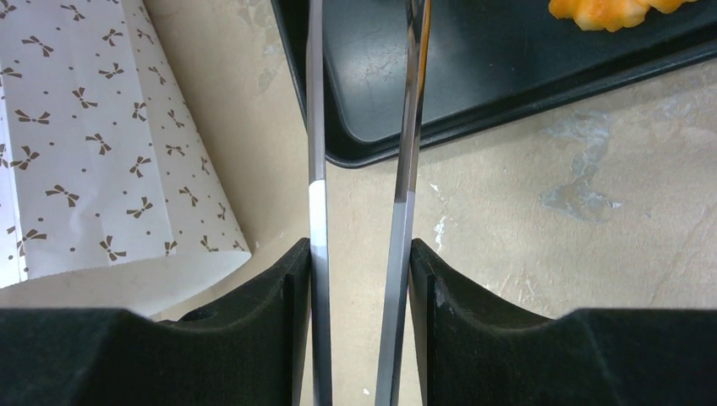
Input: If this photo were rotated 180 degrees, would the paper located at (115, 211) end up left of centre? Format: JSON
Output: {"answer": "no"}
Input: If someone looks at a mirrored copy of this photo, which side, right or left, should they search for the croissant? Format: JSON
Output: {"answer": "left"}
